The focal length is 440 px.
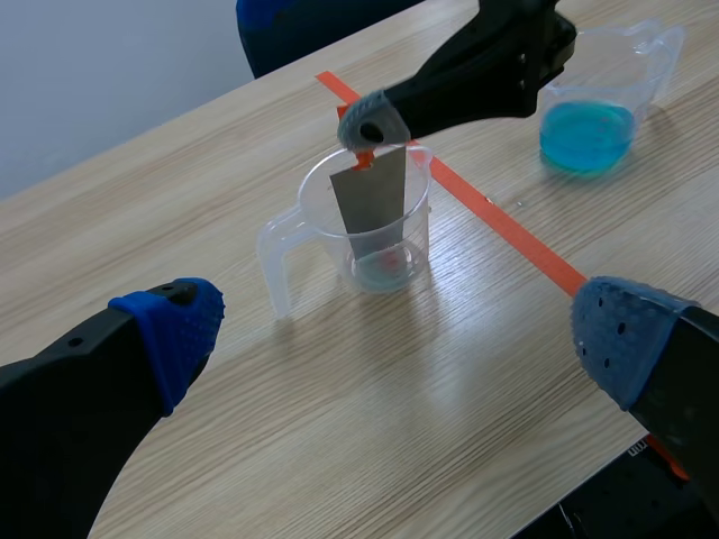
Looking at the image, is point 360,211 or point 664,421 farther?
point 360,211

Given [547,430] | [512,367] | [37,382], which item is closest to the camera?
[37,382]

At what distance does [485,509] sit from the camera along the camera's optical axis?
0.25 m

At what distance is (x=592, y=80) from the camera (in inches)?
15.65

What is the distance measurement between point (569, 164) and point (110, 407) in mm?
403

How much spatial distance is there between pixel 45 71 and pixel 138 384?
36.63 inches

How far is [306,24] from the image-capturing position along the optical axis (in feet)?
2.19

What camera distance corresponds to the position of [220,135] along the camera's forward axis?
21.47 inches

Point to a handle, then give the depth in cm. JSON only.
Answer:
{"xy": [273, 249], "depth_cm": 32.6}

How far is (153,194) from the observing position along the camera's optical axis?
498mm

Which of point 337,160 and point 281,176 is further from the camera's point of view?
point 281,176

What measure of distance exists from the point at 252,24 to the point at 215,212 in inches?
13.97

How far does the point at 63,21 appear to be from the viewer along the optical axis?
783 mm

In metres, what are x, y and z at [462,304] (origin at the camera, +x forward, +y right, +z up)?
(0.335, 0.075, -0.020)

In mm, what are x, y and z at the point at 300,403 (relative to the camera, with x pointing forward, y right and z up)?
(314, -44, -89)

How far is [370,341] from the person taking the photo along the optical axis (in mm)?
332

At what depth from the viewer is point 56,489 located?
68 mm

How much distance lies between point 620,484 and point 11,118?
993 mm
